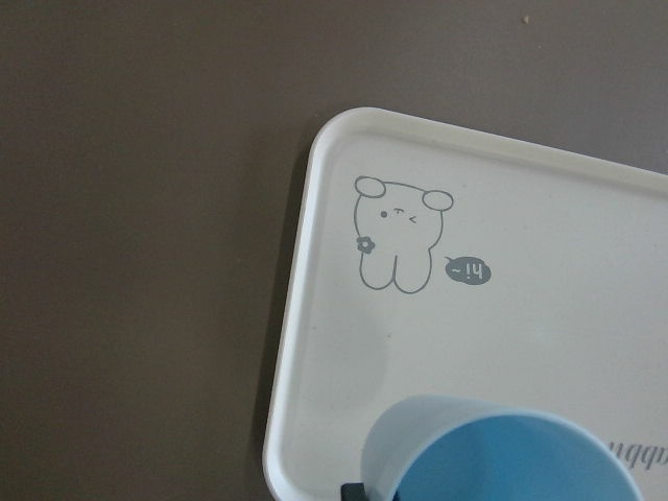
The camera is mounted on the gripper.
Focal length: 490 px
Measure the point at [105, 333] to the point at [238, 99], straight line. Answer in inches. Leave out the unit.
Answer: 5.6
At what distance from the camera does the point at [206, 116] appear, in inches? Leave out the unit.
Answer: 10.4
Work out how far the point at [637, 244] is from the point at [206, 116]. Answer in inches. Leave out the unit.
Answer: 10.8
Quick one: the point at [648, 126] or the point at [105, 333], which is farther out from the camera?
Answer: point at [648, 126]
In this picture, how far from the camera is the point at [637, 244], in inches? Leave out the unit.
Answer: 12.2
